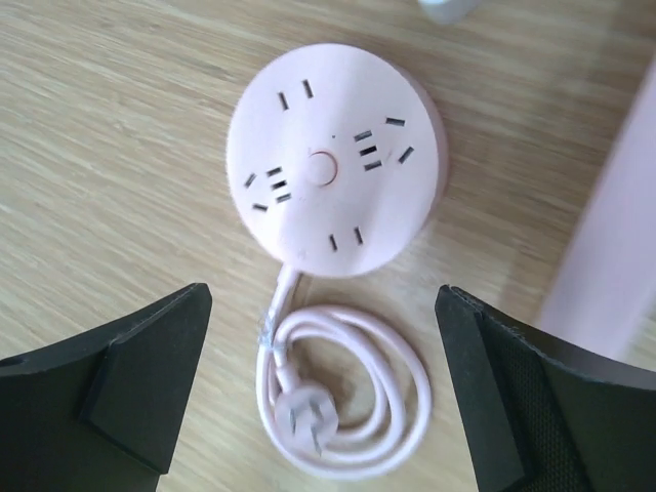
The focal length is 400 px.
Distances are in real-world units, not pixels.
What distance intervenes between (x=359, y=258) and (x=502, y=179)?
0.231 ft

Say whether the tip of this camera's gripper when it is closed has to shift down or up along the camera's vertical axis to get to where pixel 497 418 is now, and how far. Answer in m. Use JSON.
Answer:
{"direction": "down", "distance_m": 0.024}

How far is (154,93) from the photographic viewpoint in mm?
231

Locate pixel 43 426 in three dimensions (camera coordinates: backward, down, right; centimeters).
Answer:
(-6.4, 2.9, -4.6)

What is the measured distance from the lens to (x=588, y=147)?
156 mm

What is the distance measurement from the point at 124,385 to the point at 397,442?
0.180 metres

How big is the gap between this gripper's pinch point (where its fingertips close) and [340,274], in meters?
0.035

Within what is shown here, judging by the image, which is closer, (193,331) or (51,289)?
(193,331)

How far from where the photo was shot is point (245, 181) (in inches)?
7.43

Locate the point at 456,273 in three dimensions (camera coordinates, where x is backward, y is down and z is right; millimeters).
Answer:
(-191, 13, 61)

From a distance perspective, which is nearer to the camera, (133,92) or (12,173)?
(133,92)

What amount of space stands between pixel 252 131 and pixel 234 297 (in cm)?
11.2

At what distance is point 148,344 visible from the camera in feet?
0.328

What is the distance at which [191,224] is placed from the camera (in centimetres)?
24.7

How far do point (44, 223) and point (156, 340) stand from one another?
268 mm

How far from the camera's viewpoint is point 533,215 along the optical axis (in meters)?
0.171

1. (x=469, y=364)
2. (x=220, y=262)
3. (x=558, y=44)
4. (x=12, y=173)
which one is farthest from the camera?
(x=12, y=173)

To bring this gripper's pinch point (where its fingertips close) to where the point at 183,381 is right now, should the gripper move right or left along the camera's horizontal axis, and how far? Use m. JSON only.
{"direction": "left", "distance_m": 0.043}

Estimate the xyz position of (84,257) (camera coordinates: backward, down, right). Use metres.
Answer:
(-0.297, 0.009, -0.183)

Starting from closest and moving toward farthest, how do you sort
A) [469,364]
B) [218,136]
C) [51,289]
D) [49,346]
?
[49,346]
[469,364]
[218,136]
[51,289]

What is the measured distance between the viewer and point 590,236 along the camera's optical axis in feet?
0.419

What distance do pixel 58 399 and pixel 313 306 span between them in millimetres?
161

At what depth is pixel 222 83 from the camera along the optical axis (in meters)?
0.212

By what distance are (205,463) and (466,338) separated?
273 millimetres

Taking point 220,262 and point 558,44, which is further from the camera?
point 220,262

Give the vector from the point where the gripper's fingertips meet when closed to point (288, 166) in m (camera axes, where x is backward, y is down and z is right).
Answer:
(-0.028, -0.053, -0.015)

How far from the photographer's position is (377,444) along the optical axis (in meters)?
0.230
